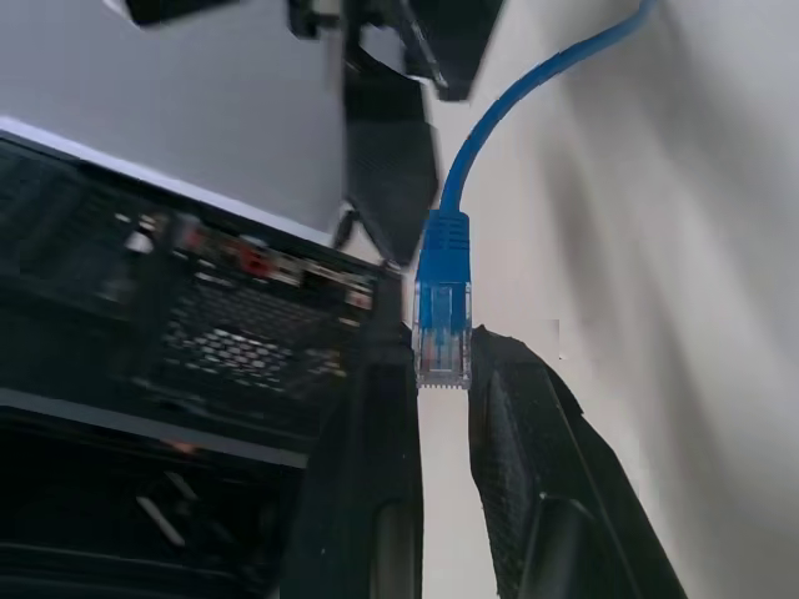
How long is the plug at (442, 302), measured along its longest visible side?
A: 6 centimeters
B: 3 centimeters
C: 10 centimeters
B
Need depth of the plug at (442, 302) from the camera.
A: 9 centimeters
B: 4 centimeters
A
